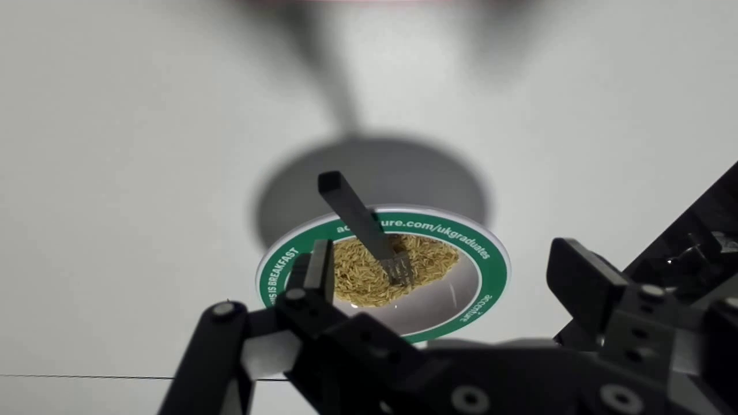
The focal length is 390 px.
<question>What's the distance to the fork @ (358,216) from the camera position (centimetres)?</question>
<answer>Maybe 17 centimetres.</answer>
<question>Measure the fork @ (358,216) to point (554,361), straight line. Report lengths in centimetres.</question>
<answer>~10 centimetres</answer>
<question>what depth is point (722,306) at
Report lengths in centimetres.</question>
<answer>The camera is 11 centimetres from point (722,306).</answer>
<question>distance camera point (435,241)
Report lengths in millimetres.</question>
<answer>269 millimetres from the camera.</answer>
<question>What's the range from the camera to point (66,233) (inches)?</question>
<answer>11 inches or so.</answer>
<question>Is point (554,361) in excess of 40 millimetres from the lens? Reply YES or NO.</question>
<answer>YES</answer>
